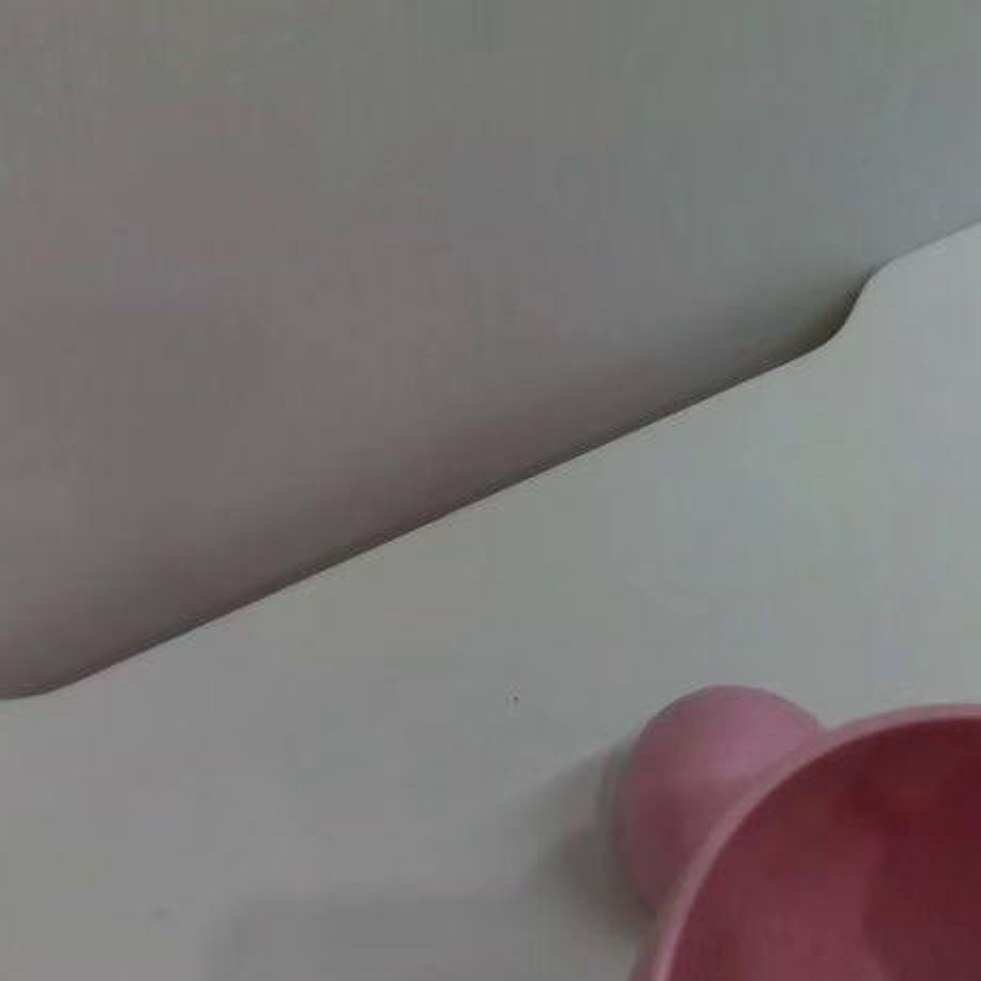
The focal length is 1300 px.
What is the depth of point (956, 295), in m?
0.506
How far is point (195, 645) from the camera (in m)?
0.434
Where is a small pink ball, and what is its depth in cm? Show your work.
Position in the image: (713, 779)
Endpoints: (619, 851), (770, 695)
Size in the image = √((770 − 619)² + (851 − 695)²) = 217 px
Physical size ≈ 5.7 cm
Distance from the camera = focal length × physical size / size in the image = 1300 × 5.7 / 217 = 34.1 cm
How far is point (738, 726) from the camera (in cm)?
33.5
